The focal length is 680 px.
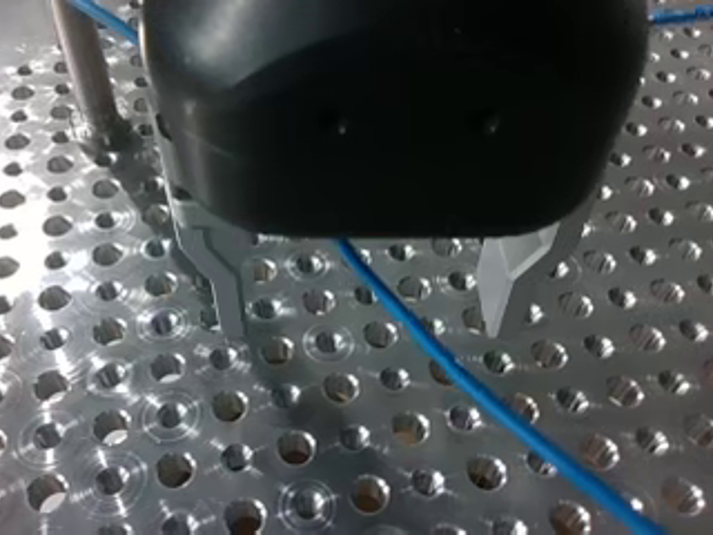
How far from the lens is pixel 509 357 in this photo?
183 millimetres

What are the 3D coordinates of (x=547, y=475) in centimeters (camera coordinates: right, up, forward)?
(4.5, -4.9, 16.1)

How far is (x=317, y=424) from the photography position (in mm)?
165

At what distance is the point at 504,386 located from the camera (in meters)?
0.176

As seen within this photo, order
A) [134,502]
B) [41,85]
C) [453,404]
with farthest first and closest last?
[41,85]
[453,404]
[134,502]

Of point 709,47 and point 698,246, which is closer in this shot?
point 698,246

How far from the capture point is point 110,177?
21.8 centimetres

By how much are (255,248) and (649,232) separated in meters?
0.122

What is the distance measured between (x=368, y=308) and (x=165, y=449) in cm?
6.6

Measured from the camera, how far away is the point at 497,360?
18.2cm

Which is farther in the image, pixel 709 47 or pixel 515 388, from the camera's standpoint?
pixel 709 47

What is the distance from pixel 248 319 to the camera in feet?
0.604

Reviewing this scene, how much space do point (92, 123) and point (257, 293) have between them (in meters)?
0.086

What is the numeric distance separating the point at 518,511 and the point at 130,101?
0.189m

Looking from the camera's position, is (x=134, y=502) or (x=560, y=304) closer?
(x=134, y=502)

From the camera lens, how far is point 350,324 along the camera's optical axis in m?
0.186

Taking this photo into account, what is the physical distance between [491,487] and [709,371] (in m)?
0.070

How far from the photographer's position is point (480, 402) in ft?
0.559

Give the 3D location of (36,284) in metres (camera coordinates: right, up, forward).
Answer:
(-0.091, -0.005, 0.188)

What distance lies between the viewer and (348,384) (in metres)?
0.175

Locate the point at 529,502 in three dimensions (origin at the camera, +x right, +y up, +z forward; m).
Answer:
(0.039, -0.054, 0.156)

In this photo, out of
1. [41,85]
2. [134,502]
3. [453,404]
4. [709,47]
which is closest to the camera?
[134,502]

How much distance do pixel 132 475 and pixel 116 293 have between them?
0.183 feet
